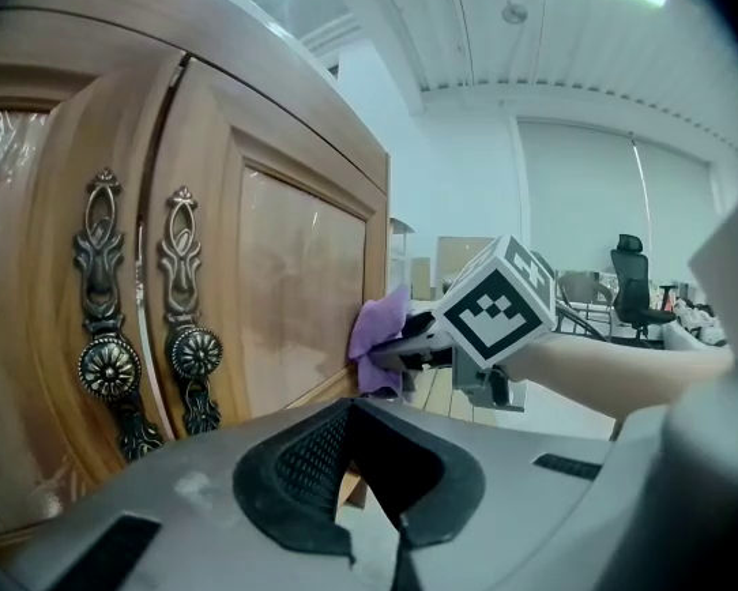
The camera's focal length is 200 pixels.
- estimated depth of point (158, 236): 5.9 cm
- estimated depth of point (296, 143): 12.5 cm
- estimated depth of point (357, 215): 22.7 cm
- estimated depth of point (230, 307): 9.7 cm
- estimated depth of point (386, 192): 28.9 cm
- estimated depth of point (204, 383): 7.9 cm
